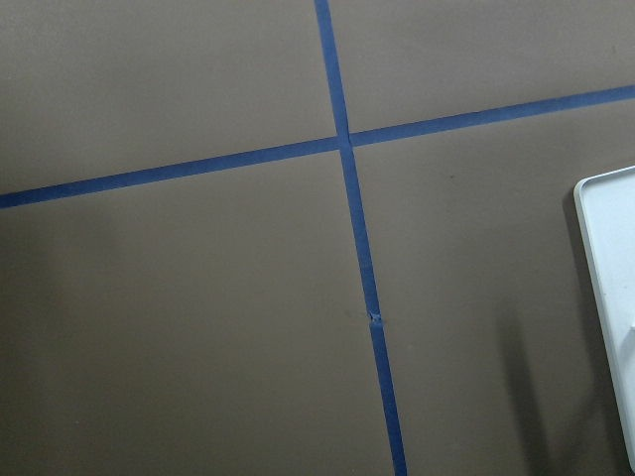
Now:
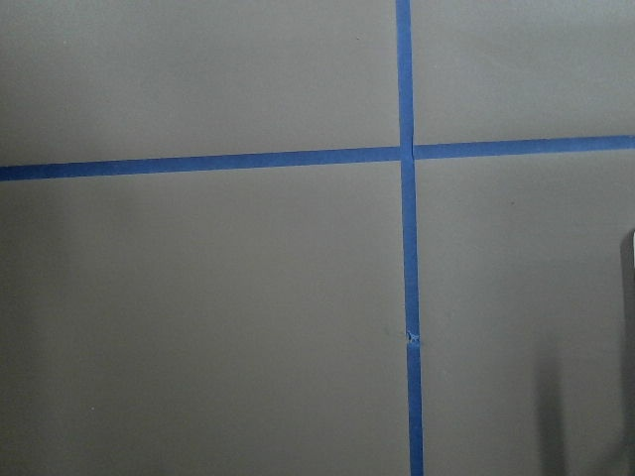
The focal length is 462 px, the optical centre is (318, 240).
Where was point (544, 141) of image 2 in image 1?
[473, 114]
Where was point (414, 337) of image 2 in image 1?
[375, 317]
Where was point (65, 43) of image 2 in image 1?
[12, 79]
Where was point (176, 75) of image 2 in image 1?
[117, 96]
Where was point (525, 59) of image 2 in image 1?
[444, 38]
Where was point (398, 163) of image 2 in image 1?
[337, 152]
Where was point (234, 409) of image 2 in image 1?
[212, 407]
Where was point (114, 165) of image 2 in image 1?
[70, 187]
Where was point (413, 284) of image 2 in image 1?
[367, 265]
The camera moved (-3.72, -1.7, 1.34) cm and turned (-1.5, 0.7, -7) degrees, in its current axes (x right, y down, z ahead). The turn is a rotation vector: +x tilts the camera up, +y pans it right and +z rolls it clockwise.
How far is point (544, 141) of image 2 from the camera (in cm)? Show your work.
Match in image 1: (473, 114)
Lens distortion: small
Without the rotation = (473, 114) rotated by (1.5, -0.7, 7) degrees = (483, 121)
Disparity in x = 483 - 544 = -61 px
Pixels from centre = 483 - 318 = 165 px
Depth = (focal length * move right - pixels from centre * move ahead) / disparity = (462 * (-3.72) - 165 * 1.34) / (-61) = (-1718.64 - 221.1) / (-61) = -1939.74 / (-61) = 31.8 cm
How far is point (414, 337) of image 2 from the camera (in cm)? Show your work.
Match in image 1: (375, 317)
Lens distortion: small
Without the rotation = (375, 317) rotated by (1.5, -0.7, 7) degrees = (360, 311)
Disparity in x = 360 - 414 = -54 px
Pixels from centre = 360 - 318 = 42 px
Depth = (focal length * move right - pixels from centre * move ahead) / disparity = (462 * (-3.72) - 42 * 1.34) / (-54) = (-1718.64 - 56.28) / (-54) = -1774.92 / (-54) = 32.9 cm
